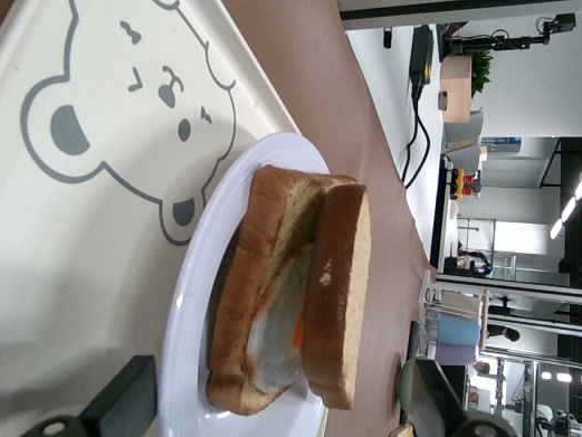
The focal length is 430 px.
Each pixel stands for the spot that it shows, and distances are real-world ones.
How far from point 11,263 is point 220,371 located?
111mm

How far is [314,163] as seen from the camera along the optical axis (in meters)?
0.28

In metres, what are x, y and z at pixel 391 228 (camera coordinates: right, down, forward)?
(0.169, 0.017, 0.719)

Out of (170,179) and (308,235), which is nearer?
(170,179)

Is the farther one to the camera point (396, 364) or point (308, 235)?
point (396, 364)

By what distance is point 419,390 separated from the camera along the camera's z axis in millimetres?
139

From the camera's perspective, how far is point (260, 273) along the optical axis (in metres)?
0.20

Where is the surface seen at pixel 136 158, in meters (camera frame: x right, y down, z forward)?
(-0.064, -0.025, 0.182)

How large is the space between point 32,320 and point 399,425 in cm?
96.4

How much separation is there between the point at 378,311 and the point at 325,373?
48.9 centimetres

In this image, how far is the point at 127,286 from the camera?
183mm

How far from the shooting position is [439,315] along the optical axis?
1159 millimetres

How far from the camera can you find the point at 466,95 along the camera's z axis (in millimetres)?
1412

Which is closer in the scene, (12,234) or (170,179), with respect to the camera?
(12,234)

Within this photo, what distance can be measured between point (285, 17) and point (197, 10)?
10.0 cm

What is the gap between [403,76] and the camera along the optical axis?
0.78m

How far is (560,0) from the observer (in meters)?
0.29

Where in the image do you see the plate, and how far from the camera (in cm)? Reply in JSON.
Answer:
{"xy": [193, 314], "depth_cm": 16.1}
